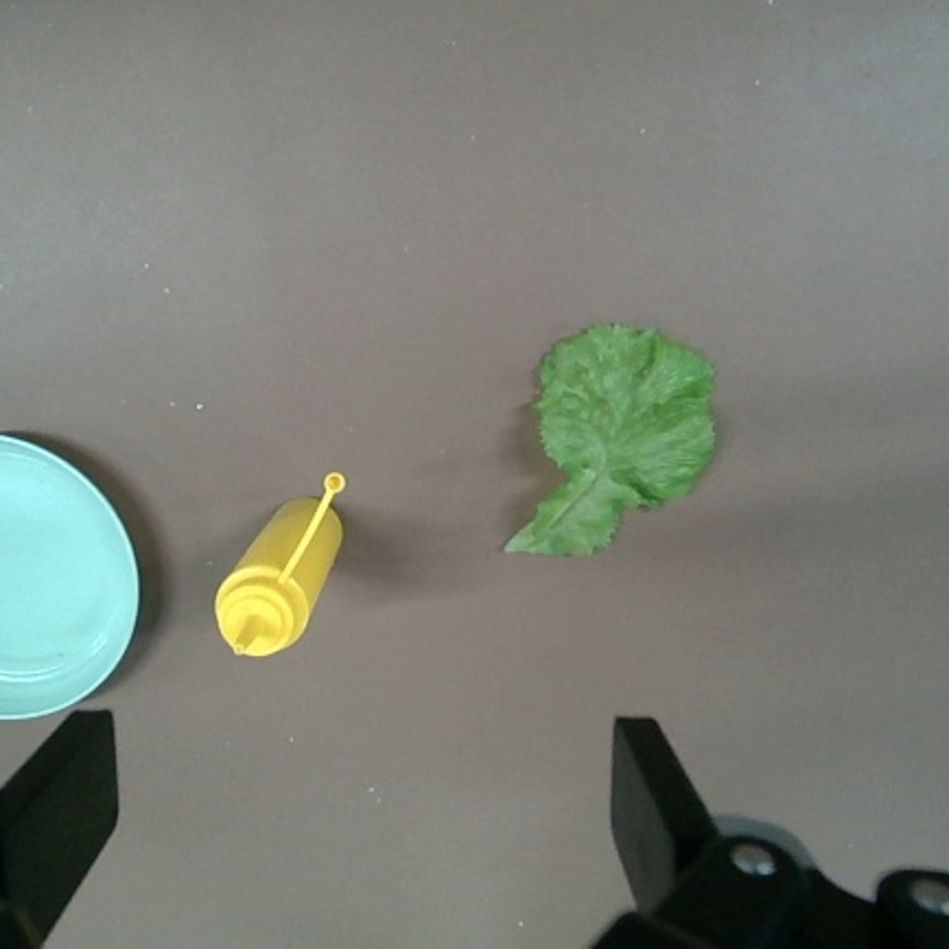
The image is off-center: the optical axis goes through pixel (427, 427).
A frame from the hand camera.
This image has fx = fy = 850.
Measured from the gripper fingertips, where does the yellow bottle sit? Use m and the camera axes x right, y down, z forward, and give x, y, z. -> (-0.067, 0.022, 0.252)
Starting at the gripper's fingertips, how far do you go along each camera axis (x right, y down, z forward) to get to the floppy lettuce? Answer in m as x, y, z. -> (0.135, -0.073, 0.372)
